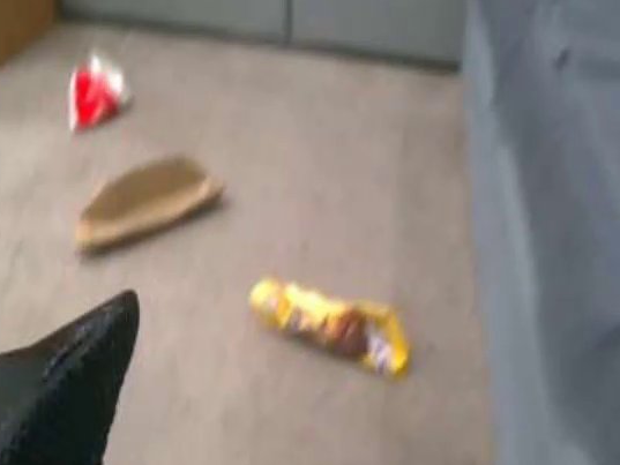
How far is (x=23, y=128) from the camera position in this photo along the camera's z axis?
3.412 ft

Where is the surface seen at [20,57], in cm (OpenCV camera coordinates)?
(-62.3, -27.9, 126.0)

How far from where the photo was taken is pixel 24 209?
861 millimetres

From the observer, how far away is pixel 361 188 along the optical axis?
3.063ft

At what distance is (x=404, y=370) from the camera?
0.65 meters

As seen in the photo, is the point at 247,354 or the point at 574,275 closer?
the point at 574,275

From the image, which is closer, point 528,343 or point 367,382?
point 528,343

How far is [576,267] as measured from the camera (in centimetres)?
30.7

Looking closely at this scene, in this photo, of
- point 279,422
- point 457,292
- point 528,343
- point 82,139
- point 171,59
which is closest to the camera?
point 528,343

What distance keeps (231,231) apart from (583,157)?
57.1cm

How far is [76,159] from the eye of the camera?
0.97 m

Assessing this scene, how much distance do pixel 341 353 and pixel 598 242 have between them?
406 mm

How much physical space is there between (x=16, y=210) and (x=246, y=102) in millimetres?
454

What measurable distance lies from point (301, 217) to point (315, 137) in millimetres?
218

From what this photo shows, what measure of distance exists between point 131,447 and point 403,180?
56.8cm

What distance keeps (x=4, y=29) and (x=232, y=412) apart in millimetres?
958

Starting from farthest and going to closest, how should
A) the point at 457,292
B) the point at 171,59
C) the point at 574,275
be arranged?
the point at 171,59 → the point at 457,292 → the point at 574,275

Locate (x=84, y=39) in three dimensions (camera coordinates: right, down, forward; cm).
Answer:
(-51.5, -32.6, 133.9)

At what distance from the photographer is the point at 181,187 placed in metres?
0.86

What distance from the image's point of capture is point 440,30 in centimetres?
130.1

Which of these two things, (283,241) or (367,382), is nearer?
(367,382)

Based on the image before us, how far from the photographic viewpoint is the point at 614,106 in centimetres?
37.3

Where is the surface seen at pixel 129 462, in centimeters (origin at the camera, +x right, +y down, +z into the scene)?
(-17.7, 17.0, 54.4)
